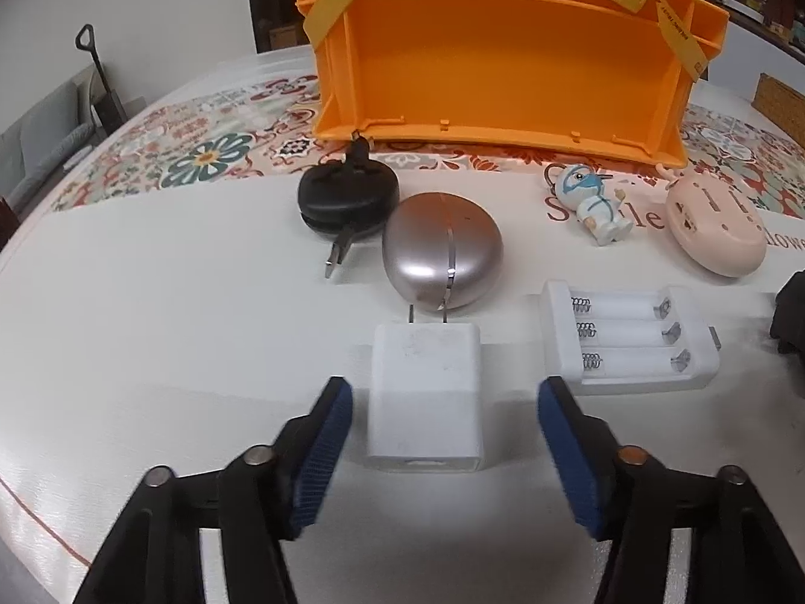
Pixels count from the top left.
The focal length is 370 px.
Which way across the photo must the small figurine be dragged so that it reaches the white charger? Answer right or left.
left
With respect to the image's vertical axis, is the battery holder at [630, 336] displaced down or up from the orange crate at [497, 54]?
down
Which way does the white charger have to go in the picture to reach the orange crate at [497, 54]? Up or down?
up
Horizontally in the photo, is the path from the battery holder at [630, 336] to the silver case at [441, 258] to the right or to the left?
left
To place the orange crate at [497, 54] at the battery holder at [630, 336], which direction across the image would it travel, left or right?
right
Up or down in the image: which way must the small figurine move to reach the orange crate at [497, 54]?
up
